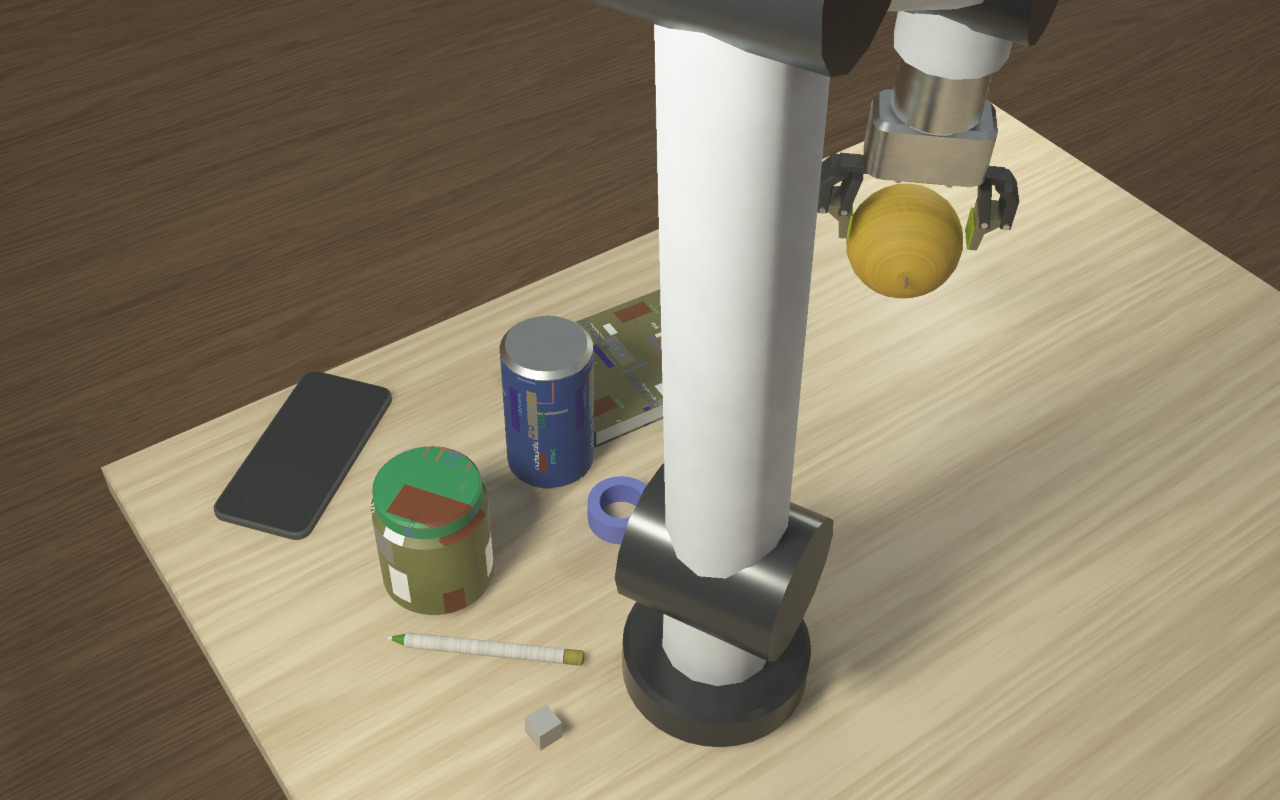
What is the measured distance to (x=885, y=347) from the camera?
1.174 m

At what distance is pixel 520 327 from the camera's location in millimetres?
1002

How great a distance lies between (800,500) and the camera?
105.4 cm

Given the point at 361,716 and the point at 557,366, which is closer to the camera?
the point at 361,716

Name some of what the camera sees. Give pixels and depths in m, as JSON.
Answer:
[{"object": "cube", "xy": [543, 727], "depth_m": 0.893}]

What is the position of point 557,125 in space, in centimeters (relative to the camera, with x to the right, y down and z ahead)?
(-15.4, -51.1, 262.1)

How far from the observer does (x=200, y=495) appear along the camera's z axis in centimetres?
104.6

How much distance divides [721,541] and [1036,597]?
320 millimetres

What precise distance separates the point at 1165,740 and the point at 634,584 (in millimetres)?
370

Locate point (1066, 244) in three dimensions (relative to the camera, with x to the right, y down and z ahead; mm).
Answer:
(387, -141, 1275)

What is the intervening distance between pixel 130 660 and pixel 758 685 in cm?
114.4

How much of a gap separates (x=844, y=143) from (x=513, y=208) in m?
0.633

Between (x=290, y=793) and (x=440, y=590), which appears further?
(x=440, y=590)

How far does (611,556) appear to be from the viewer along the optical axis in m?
1.013

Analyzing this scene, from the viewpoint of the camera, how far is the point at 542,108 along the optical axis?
2.659 metres

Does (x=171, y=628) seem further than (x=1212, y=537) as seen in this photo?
Yes

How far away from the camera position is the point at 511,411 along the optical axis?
1.010 m

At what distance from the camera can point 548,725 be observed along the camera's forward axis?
0.894 meters
